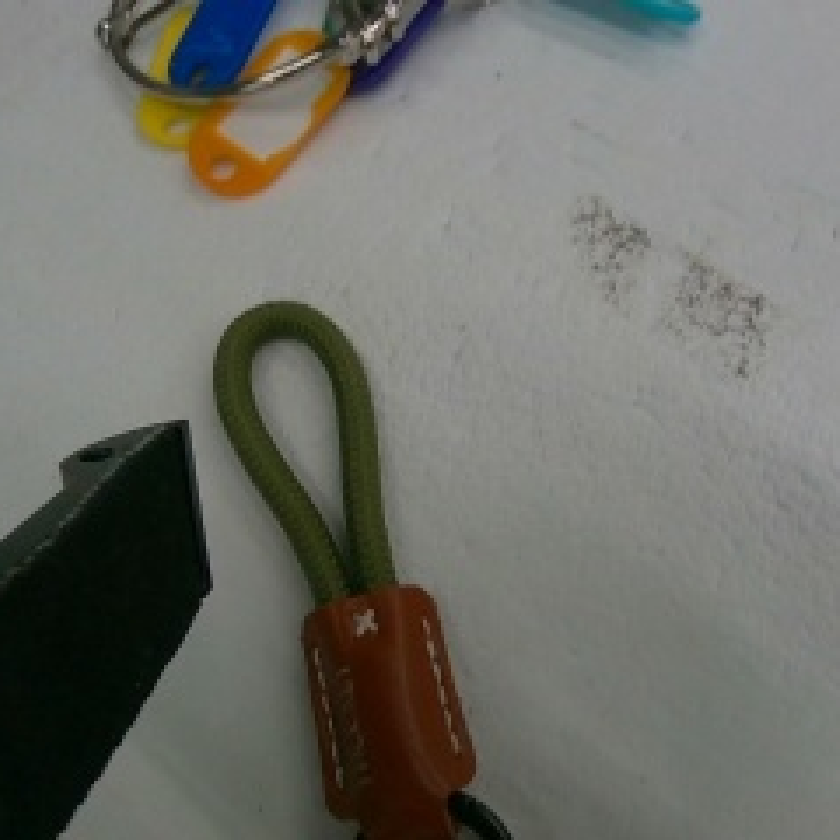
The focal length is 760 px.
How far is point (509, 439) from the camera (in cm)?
15.0
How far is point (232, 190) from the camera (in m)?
0.18
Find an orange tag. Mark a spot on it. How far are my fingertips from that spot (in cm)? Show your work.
Where the fingertips would meet: pixel (539, 463), depth ~ 11.2 cm
Orange tag: pixel (390, 715), depth ~ 12.1 cm
Forward = object depth - fingertip depth = 12.1 - 11.2 = 0.9 cm
Right of the fingertips ~ -2.3 cm
Down from the fingertips ~ 4.1 cm
Distance = sqrt(forward**2 + right**2 + down**2) = sqrt(0.9**2 + (-2.3)**2 + 4.1**2) = 4.8 cm
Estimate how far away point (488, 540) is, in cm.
14.2
